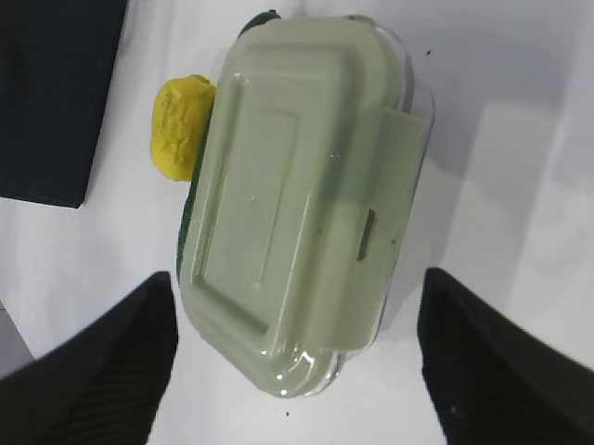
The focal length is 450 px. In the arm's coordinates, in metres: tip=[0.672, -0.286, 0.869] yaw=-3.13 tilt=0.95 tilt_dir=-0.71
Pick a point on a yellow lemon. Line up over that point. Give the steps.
Yellow lemon: pixel (184, 101)
Spot straight below the gripper: (455, 290)
Error right in the image ~ -0.151 m
Error up in the image ~ 0.112 m
Image right, in the arm's axes = (cos(yaw), sin(yaw)) = (cos(-3.13), sin(-3.13)) = (-1.000, -0.012)
Image up, in the arm's axes = (-sin(yaw), cos(yaw)) = (0.012, -1.000)
Move = error right * image right + error up * image up = -0.151 * (-1.000, -0.012) + 0.112 * (0.012, -1.000) = (0.152, -0.110) m
Target = tip + move = (0.672, -0.286) + (0.152, -0.110) = (0.824, -0.396) m
Length of the move = sqrt(0.152**2 + (-0.110)**2) = 0.188 m
Already lined up (within 0.02 m)? 0.188 >= 0.02, so no
